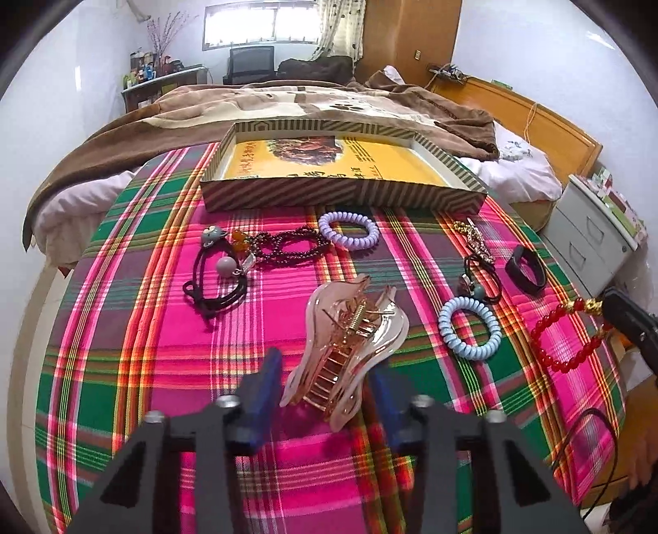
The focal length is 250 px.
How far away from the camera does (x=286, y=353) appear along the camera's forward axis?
0.143m

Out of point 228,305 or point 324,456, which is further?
point 228,305

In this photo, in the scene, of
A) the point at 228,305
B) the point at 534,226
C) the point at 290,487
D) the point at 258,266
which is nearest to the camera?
the point at 290,487

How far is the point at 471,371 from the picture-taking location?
144 mm

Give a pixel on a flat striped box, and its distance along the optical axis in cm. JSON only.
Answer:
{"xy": [341, 197], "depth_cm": 23.8}

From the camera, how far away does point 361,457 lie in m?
0.109

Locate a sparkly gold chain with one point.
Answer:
(473, 242)

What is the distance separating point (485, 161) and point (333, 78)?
5.892 ft

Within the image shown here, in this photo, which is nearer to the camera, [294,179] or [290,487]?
[290,487]

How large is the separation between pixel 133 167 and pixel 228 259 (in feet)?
1.433

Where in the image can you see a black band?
(527, 269)

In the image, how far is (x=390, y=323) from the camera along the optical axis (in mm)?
113

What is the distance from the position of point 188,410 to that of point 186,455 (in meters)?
0.027

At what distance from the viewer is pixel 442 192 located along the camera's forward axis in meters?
0.244

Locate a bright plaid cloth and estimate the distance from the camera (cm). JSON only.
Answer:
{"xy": [165, 370], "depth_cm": 12.5}

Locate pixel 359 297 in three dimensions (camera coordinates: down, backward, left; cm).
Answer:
(0.5, -12.6, -1.6)

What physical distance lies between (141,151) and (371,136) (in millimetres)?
489

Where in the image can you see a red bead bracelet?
[564, 341]

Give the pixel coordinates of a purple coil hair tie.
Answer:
[348, 231]

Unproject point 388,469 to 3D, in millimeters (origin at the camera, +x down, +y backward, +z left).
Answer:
(95, -104, -33)

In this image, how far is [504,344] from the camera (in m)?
0.160

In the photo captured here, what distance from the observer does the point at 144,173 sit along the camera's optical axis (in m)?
0.284

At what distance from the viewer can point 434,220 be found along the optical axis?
25.3 centimetres
